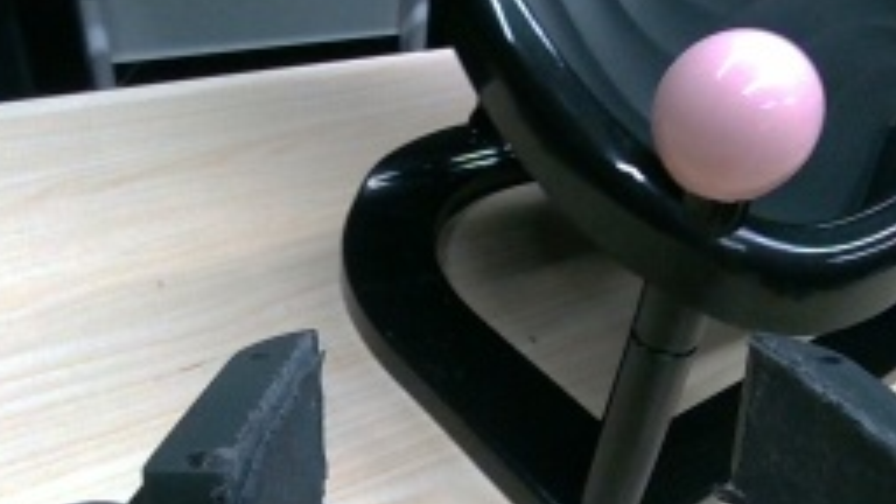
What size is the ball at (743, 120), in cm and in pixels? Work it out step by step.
True size: about 3.0 cm
Opposite edges: (680, 57), (792, 169)
Size in pixels = sqrt((792 - 680)^2 + (169 - 57)^2) = 158 px
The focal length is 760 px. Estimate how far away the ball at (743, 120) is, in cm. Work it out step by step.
Distance from the camera = focal length * true size / size in pixels = 760 * 3.0 / 158 = 14.4 cm
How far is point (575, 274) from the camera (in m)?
0.340
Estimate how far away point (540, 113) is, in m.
0.159
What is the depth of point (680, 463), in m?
0.239
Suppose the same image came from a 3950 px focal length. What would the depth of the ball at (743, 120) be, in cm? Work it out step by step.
Distance from the camera = focal length * true size / size in pixels = 3950 * 3.0 / 158 = 75.0 cm
